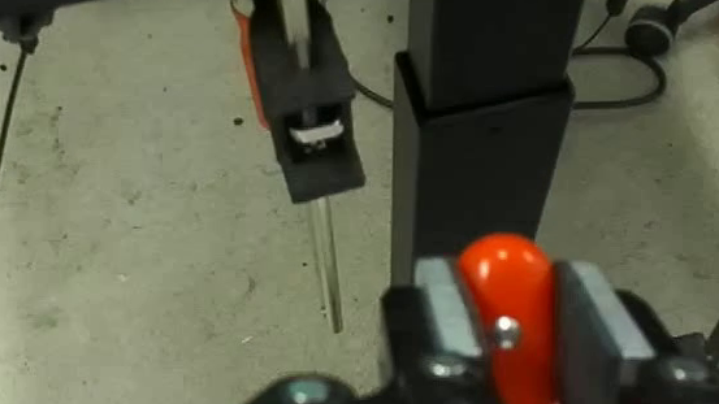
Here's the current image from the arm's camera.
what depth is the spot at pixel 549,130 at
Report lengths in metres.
0.490

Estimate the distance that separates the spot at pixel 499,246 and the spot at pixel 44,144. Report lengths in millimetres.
1120

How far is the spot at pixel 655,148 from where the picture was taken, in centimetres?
123.3

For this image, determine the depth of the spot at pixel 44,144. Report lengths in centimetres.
119.9

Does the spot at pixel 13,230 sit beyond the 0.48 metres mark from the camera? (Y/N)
Y.

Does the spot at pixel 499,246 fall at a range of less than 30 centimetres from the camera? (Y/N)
Y.

